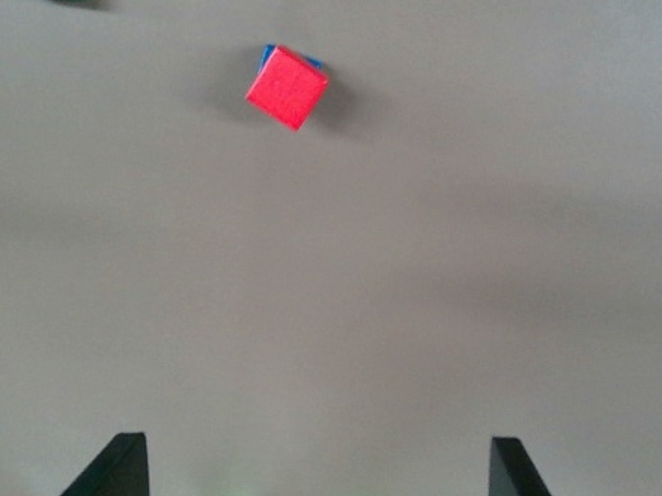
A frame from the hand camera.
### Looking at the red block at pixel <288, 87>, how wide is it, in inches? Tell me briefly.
In reality, the red block at pixel <288, 87> is 1.9 in wide.

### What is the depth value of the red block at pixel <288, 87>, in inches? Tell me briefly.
The distance between the lens and the red block at pixel <288, 87> is 18.6 in.

